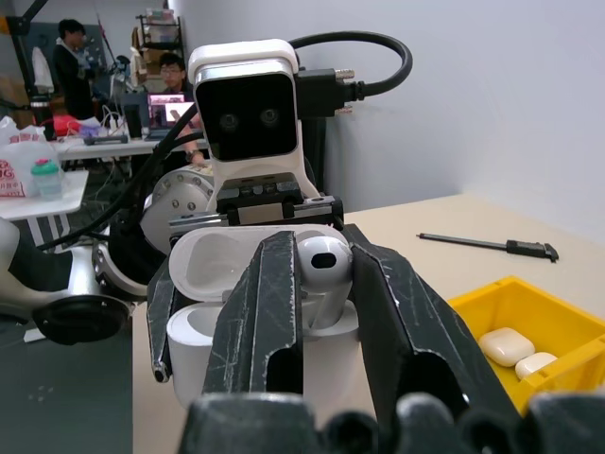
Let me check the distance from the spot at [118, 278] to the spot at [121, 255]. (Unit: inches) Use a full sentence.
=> distance from the spot at [118, 278] to the spot at [121, 255] is roughly 0.7 in
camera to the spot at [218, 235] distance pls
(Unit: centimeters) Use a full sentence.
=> The estimated depth of the spot at [218, 235] from the camera is 11.7 cm.
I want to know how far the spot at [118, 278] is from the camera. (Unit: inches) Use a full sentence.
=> From where the picture was taken, the spot at [118, 278] is about 11.0 in away.
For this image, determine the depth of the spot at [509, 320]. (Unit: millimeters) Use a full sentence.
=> The camera sees the spot at [509, 320] at a depth of 417 mm.
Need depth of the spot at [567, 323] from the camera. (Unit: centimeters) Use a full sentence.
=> The spot at [567, 323] is at a depth of 37.1 cm.
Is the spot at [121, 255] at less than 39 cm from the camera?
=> yes
